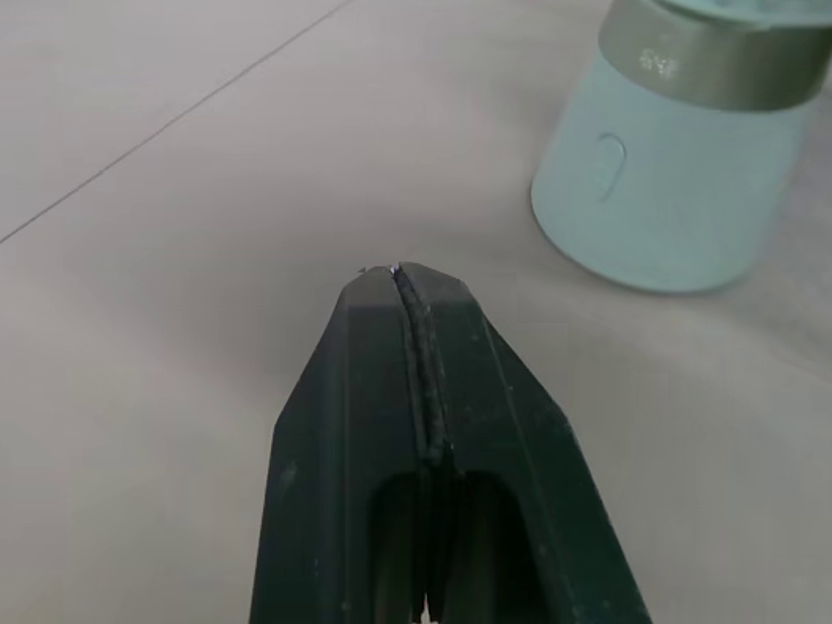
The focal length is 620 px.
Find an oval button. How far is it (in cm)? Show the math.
Location: (612, 153)
Opposite edges: (607, 200), (612, 134)
Span in pixels = √((612 − 607)² + (200 − 134)²) = 66 px
Physical span ≈ 2.1 cm
Depth = focal length × physical span ÷ span in pixels = 620 × 2.1 ÷ 66 = 19.7 cm
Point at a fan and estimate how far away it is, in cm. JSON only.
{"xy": [668, 161], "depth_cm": 17.7}
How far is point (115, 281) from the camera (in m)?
0.201
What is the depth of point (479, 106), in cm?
27.6
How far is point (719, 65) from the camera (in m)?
0.157
